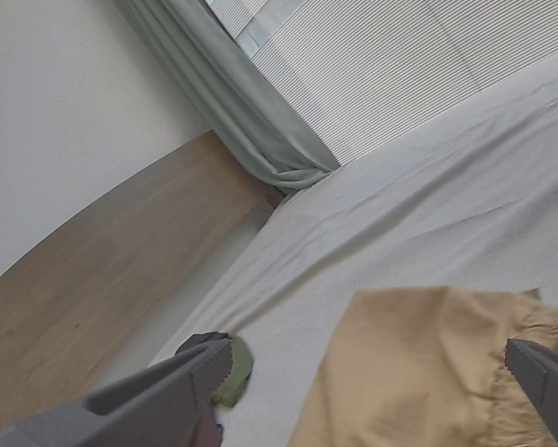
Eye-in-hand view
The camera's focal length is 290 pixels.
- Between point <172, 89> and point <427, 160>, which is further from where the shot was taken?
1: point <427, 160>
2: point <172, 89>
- 2
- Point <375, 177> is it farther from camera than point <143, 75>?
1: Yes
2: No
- 2
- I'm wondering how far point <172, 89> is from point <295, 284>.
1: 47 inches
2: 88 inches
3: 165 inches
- 1
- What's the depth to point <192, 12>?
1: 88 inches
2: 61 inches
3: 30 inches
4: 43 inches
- 4
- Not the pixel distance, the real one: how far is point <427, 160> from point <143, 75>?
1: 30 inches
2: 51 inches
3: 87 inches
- 2
